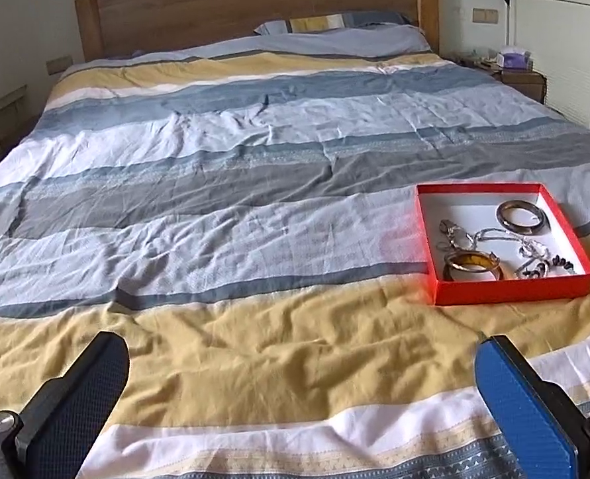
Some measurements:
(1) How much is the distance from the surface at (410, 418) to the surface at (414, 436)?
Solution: It's about 27 mm.
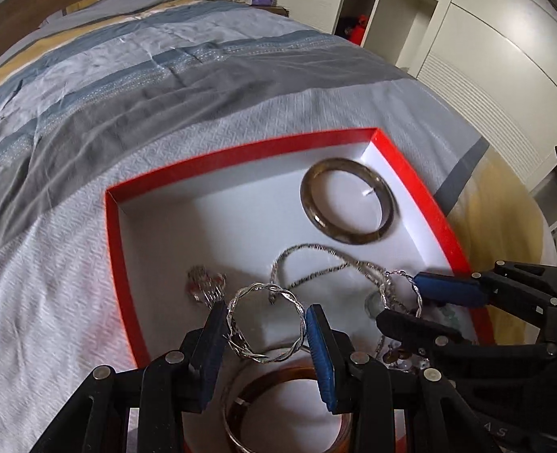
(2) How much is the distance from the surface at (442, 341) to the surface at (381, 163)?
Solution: It's about 149 mm.
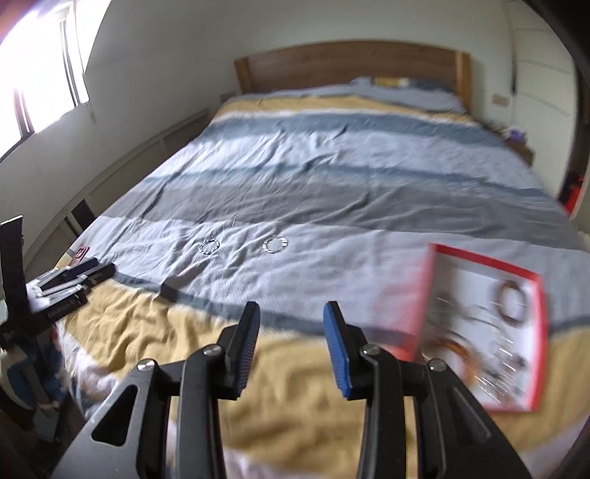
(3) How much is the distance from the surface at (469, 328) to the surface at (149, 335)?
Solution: It's about 459 mm.
